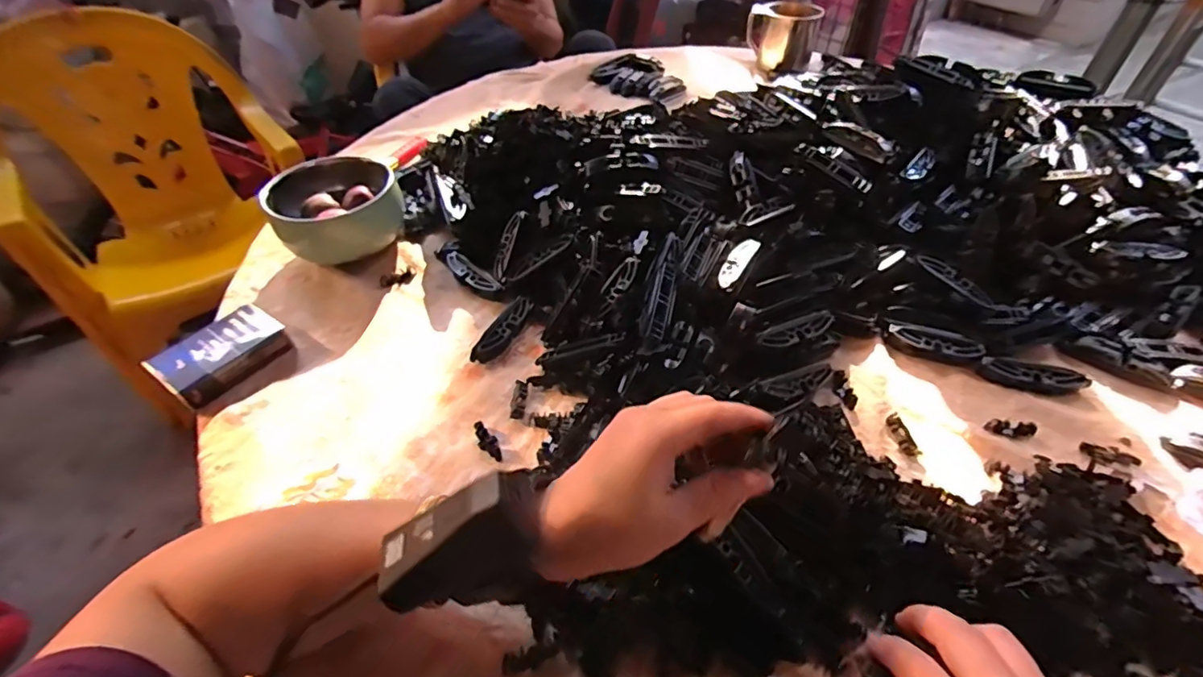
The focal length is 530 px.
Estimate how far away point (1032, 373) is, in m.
0.414
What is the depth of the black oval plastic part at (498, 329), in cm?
45.6
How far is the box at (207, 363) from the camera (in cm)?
43.4
